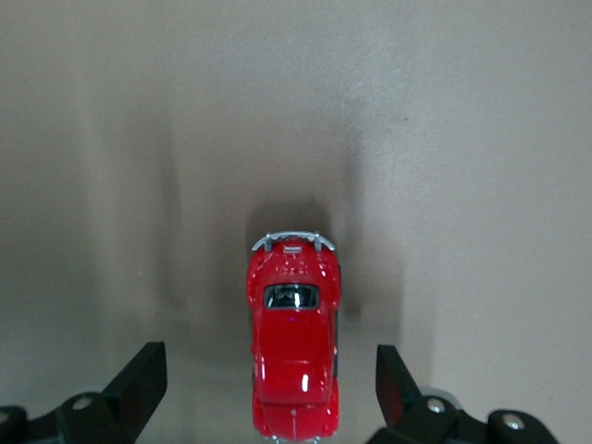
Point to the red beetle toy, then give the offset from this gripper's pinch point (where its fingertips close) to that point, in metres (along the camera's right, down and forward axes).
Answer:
(293, 355), offset (0.009, -0.005, -0.015)

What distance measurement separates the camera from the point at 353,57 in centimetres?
16.5

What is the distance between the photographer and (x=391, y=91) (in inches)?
6.59

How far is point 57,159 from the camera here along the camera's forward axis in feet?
0.588

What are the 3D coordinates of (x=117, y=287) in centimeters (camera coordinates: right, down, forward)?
(-9.7, 3.4, 19.1)

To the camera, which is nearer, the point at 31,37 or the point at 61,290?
the point at 31,37

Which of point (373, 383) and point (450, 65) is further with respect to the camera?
point (373, 383)

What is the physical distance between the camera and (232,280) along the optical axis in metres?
0.188

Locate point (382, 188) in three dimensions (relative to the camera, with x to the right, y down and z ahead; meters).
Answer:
(0.041, -0.017, 0.176)

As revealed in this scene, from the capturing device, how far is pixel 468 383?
0.638 ft

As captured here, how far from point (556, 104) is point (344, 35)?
0.342ft

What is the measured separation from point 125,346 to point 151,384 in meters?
0.076

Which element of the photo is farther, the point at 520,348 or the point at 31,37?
the point at 520,348

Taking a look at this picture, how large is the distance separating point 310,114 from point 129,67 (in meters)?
0.089

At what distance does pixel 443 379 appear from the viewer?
0.638 ft

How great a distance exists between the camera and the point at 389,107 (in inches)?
6.65

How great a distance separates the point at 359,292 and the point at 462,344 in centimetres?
6.3

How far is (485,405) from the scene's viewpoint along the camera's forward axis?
0.197m
